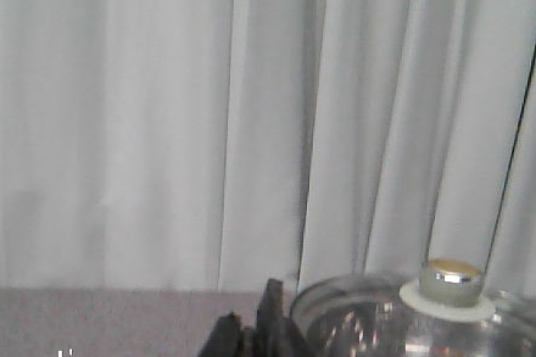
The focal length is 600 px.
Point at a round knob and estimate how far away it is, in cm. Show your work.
Position in the image: (451, 282)
Edges: (421, 275), (481, 290)
Size in the image = sqrt((481 - 421)**2 + (290 - 275)**2) = 62 px
Actual size ~ 4.3 cm
Depth = focal length * actual size / size in the image = 600 * 4.3 / 62 = 41.6 cm
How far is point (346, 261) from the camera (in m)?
0.867
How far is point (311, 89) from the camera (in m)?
0.791
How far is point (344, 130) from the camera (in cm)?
79.6
